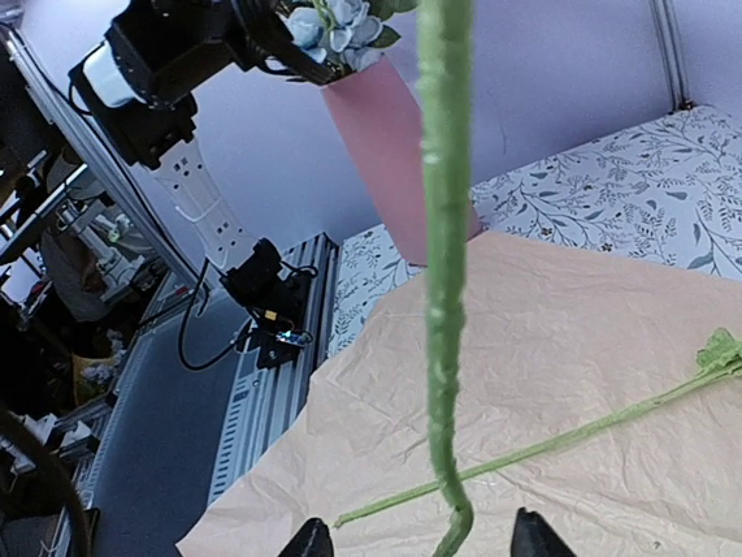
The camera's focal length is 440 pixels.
To drop the green leaf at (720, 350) out of the shot soonest, which way should the camera pan, right or left?
left
If the camera turned toward the green leaf and badly overshot, from which edge of the view would the green leaf leave, left or right?
left
